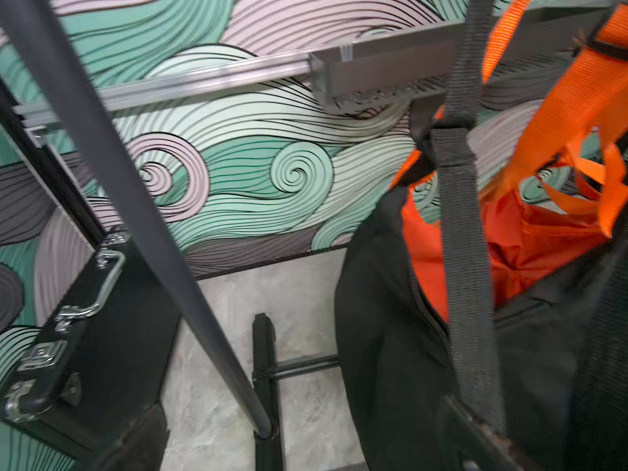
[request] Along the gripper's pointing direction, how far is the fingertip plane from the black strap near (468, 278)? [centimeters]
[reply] 5.7 cm
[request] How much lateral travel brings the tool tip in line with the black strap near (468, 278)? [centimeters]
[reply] right: 8.5 cm
